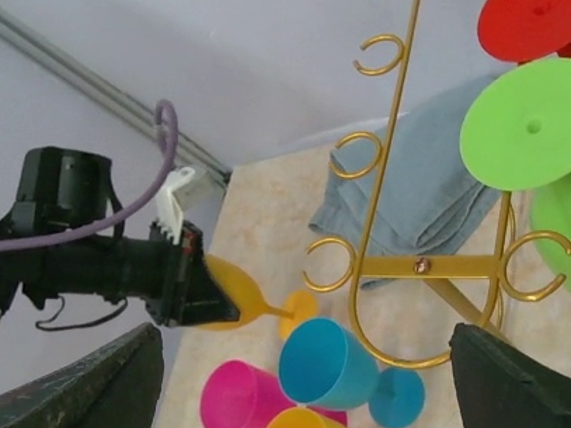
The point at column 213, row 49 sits 32 inches from the camera.
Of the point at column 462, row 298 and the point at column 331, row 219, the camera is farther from the point at column 331, row 219.
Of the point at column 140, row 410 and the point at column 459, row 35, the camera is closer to the point at column 140, row 410.
